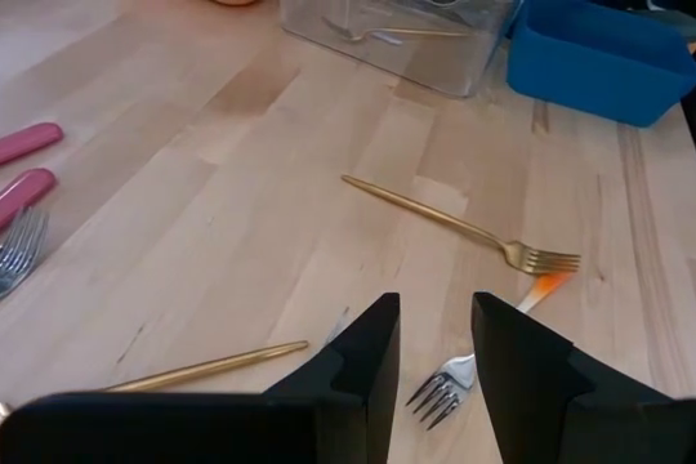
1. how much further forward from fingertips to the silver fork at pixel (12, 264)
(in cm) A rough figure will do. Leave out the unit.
12
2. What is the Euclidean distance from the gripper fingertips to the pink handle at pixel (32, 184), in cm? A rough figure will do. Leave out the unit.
30
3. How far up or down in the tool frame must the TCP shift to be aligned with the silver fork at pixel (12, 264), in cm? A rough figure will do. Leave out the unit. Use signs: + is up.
-4
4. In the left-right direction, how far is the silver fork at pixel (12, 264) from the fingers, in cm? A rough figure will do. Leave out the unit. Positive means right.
-23
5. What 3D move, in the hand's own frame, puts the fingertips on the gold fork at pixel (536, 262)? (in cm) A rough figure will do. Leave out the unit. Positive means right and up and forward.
[9, -7, 18]
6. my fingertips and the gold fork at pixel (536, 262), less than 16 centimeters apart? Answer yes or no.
No
